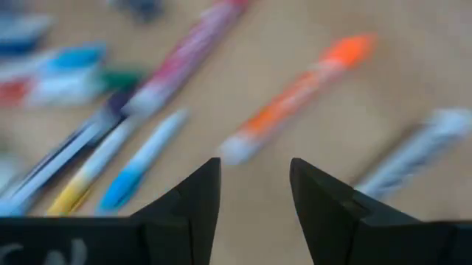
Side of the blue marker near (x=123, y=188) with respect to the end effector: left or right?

left

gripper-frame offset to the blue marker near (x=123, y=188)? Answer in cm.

9.0 to the left, 4.2 down, 5.0 forward

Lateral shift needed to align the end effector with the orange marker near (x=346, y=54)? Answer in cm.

6.6 to the right

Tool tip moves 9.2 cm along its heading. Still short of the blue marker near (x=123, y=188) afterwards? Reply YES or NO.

NO

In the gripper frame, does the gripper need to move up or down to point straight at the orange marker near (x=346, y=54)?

up

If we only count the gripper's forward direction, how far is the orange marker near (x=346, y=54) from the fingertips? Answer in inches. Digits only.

3.0

